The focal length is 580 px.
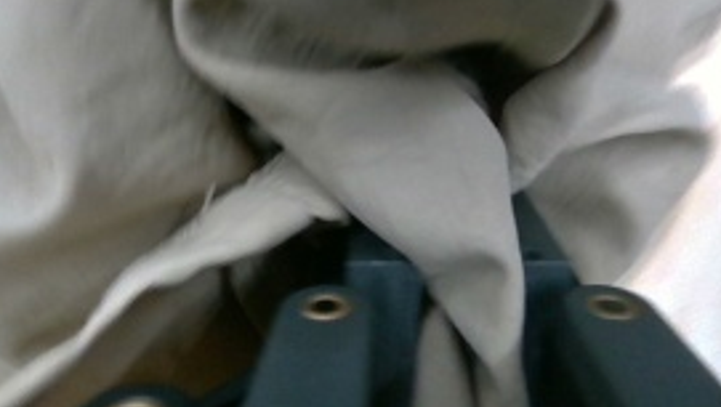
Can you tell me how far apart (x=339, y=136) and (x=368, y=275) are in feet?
0.064

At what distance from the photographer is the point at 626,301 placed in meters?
0.069

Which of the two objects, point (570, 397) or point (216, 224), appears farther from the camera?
point (216, 224)

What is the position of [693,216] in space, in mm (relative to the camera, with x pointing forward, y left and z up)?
(132, -78, -3)

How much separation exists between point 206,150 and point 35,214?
1.10 inches

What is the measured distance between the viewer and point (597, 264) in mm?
112

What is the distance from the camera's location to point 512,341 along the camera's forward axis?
0.073 m

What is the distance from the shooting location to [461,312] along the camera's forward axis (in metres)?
0.076

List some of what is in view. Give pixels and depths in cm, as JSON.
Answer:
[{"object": "tan cloth", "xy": [62, 147], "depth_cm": 8.8}]

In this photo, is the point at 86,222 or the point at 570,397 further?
the point at 86,222

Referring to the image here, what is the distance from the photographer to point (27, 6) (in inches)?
3.35

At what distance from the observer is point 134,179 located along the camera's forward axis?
0.090 metres

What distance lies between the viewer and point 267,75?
0.081 meters

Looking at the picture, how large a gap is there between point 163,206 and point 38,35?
31 mm

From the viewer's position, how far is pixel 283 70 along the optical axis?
0.082 meters

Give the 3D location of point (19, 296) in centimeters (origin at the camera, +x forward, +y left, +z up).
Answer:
(9.5, 5.4, -1.5)
